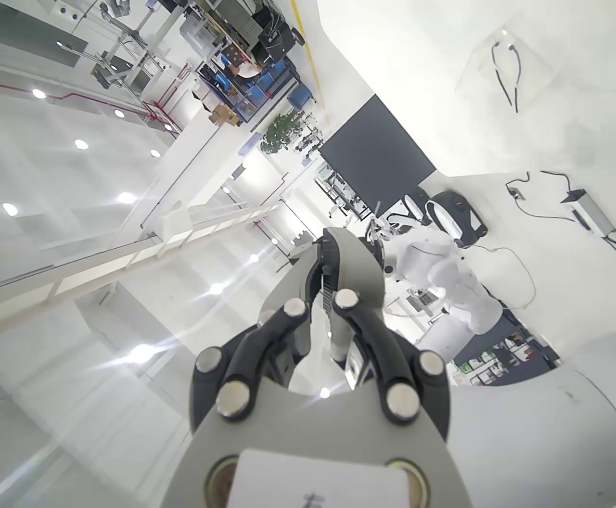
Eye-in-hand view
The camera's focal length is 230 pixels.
### Of pixel column 478, row 249 and pixel column 205, row 117, which has the smaller depth?
pixel column 478, row 249

### how far away is pixel column 241, row 44 from the camera in this shot
around 10.5 feet

### What's the range from the camera to pixel column 294, row 151?
around 20.6 feet

### Does pixel column 224, row 19 or pixel column 268, row 93 sit farther from the camera?
pixel column 268, row 93

### how far is pixel column 294, row 151 from pixel column 224, row 19 in real life
around 10.9 feet

